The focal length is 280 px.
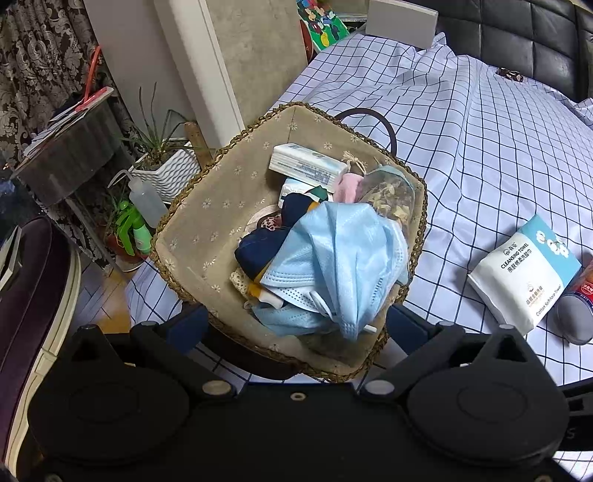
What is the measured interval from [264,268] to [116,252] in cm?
85.7

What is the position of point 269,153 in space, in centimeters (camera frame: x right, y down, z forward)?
(-3.1, -9.2, 27.8)

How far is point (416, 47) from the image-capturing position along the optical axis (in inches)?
22.94

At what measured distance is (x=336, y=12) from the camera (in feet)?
2.901

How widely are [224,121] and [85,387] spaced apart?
0.535 meters

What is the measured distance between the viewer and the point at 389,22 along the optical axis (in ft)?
1.817

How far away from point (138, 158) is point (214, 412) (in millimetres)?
976

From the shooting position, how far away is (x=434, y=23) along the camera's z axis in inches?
19.67

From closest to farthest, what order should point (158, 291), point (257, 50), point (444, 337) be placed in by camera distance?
point (444, 337)
point (158, 291)
point (257, 50)

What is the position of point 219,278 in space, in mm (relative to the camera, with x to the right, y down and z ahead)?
(-76, 36, 261)

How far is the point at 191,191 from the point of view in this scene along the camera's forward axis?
0.649 ft

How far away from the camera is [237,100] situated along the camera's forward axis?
20.18 inches

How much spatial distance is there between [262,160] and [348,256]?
0.159 m

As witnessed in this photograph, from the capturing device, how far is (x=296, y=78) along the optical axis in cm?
65.4

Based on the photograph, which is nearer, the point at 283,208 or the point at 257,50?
the point at 283,208

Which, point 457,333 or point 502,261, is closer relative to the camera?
point 457,333

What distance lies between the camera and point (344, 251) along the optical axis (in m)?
0.160

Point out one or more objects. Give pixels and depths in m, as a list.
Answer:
- woven basket [163,230]: 0.180 m
- white tissue pack [307,164]: 0.263 m
- potted plant [167,170]: 0.528 m
